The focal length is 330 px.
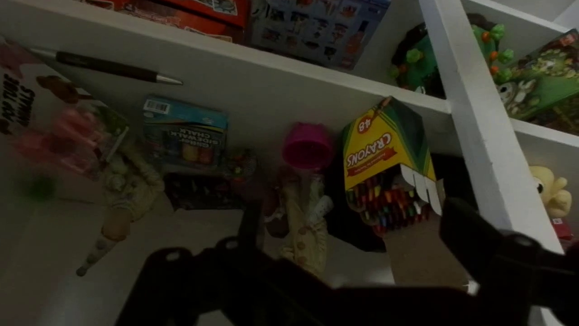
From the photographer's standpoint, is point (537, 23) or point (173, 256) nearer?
point (173, 256)

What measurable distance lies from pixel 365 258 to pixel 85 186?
53.6 cm

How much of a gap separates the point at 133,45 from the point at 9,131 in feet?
0.787

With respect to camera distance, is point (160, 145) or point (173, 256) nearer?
point (173, 256)

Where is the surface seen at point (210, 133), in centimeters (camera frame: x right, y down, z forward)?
(-9.0, -3.5, 36.2)

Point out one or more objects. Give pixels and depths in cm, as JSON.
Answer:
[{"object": "yellow plush toy", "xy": [549, 190], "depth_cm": 43.1}, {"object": "magenta cup", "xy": [308, 146], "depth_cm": 39.8}, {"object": "white upright divider", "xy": [484, 122], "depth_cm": 32.6}, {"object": "sidewalk chalk box", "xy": [186, 131], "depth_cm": 36.1}, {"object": "dark pen", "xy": [111, 65], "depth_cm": 31.9}, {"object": "cream-clothed doll", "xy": [303, 230], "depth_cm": 42.7}]

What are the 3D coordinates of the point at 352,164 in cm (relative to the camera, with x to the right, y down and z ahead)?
(6.5, -0.1, 35.5)

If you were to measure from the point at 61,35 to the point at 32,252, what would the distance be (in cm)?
39.7

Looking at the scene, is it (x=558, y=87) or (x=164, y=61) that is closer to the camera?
(x=164, y=61)

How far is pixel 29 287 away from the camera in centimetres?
50.3

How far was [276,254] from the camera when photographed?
614mm

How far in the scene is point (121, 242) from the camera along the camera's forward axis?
568 millimetres

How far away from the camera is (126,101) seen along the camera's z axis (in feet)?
1.180

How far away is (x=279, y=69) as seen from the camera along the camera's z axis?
322 mm

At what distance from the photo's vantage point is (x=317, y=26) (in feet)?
1.706

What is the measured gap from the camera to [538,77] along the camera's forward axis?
1.909 feet

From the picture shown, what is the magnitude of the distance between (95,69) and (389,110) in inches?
11.43

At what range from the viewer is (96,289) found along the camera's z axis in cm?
52.6
